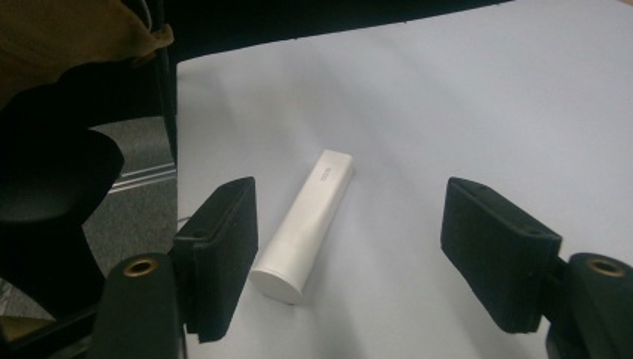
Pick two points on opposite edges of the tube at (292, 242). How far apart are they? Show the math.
Real size ≈ 9.0 cm
Opposite edges: (271, 296), (330, 150)
Apparent size = sqrt((330 - 271)^2 + (296 - 150)^2) = 157 px
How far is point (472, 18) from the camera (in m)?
0.366
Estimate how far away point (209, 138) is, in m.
0.242
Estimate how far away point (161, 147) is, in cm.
123.8
